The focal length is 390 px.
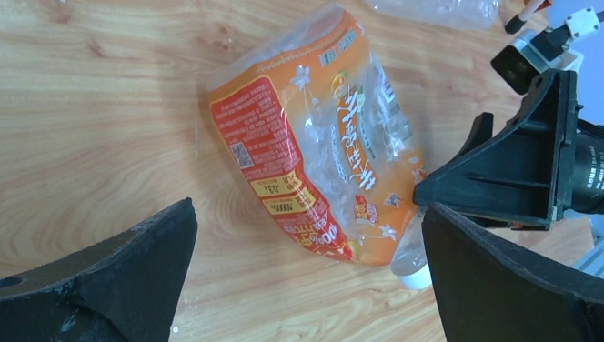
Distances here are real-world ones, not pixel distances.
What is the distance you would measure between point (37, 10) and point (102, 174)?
0.082 metres

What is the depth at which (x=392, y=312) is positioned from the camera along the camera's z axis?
0.312 meters

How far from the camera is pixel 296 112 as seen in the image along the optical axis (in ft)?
0.609

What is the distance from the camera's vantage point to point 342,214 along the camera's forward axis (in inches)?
8.54

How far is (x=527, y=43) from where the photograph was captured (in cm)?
29.3

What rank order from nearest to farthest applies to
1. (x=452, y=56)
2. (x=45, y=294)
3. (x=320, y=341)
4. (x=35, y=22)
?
1. (x=45, y=294)
2. (x=35, y=22)
3. (x=320, y=341)
4. (x=452, y=56)

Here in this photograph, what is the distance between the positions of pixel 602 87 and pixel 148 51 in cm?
81.3

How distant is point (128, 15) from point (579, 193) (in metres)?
0.304

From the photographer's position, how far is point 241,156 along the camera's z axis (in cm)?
21.6

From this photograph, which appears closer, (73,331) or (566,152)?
(73,331)

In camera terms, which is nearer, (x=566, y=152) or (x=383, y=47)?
(x=566, y=152)

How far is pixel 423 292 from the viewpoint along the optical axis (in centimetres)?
34.2

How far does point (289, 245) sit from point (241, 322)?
0.182 feet

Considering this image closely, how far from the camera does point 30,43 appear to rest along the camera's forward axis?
180mm

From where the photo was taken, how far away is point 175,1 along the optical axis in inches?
8.99

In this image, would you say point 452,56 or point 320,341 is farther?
point 452,56

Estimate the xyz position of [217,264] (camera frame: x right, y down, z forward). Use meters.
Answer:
(-0.047, 0.052, 0.224)

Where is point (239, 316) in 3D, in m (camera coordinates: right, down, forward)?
(-0.036, 0.084, 0.228)

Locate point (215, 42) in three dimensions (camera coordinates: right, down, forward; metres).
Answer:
(-0.053, -0.079, 0.242)

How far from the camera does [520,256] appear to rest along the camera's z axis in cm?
9.3

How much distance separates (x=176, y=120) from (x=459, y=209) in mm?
181

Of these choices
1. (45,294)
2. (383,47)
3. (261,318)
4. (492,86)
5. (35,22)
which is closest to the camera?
(45,294)

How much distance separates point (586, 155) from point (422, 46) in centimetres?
19.5
